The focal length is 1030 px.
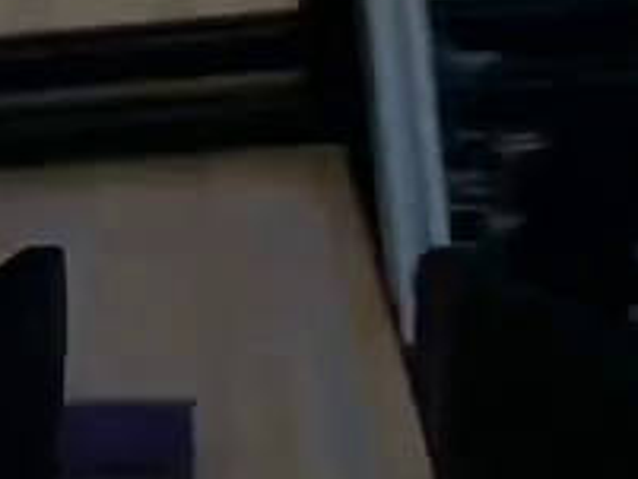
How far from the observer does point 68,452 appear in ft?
0.97

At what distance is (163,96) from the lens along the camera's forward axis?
0.42m

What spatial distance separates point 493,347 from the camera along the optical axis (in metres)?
0.09

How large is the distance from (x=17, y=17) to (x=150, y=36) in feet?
0.25

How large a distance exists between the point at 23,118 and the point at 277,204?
111mm

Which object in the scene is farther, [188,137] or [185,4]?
[185,4]

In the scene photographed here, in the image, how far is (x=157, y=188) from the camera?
1.305 ft

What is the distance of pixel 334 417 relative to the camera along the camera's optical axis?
0.32m

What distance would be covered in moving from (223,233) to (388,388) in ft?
0.29

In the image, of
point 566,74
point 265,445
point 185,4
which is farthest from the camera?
point 185,4

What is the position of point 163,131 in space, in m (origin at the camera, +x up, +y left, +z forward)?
(0.043, 0.063, 0.407)

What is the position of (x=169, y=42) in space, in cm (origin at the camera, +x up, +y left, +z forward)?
(8.5, 6.5, 43.5)

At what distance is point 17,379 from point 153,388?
25.3cm

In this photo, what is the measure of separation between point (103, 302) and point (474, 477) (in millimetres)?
271

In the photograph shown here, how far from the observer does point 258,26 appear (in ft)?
1.46

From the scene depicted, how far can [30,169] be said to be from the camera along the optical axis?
16.05 inches

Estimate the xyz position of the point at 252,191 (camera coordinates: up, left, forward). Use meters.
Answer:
(0.018, 0.027, 0.396)

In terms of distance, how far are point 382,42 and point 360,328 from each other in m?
0.09

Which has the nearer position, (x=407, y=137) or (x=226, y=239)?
(x=407, y=137)

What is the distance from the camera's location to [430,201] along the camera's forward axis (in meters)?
0.31

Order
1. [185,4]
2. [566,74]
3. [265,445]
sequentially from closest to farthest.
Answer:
1. [265,445]
2. [566,74]
3. [185,4]

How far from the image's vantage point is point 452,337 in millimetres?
101

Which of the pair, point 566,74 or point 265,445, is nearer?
point 265,445
